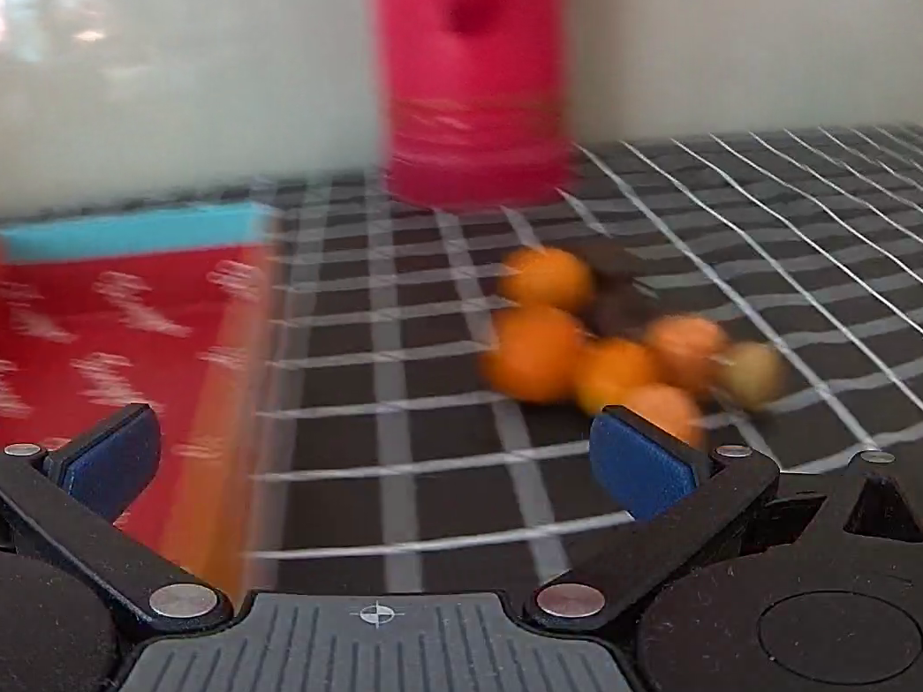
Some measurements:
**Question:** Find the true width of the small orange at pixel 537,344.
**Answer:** 0.034 m

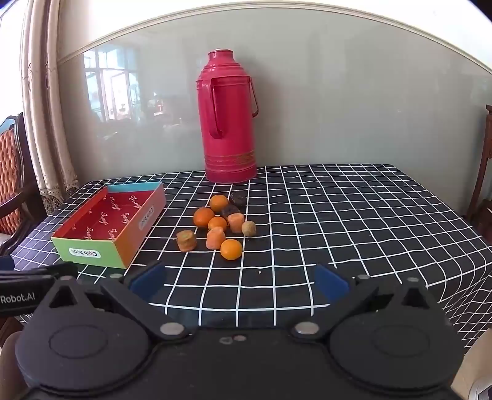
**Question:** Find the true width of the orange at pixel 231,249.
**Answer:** 0.032 m

